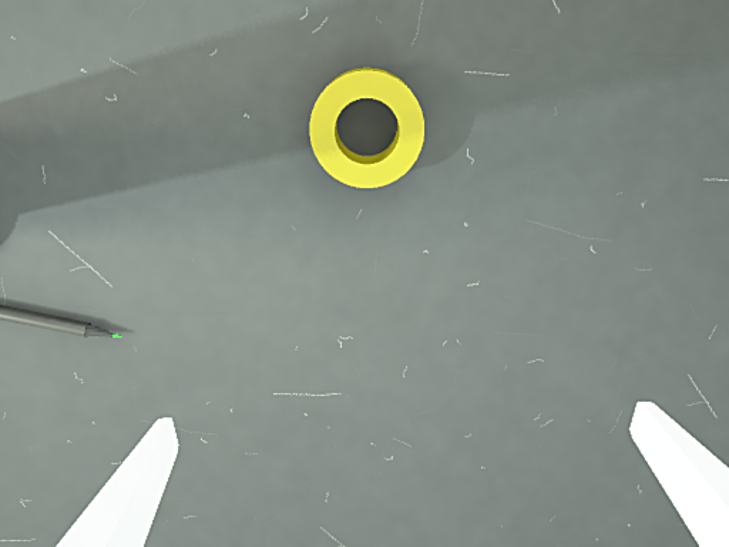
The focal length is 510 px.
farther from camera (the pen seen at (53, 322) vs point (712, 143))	the pen seen at (53, 322)
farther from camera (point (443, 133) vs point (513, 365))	point (513, 365)
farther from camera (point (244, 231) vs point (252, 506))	point (252, 506)
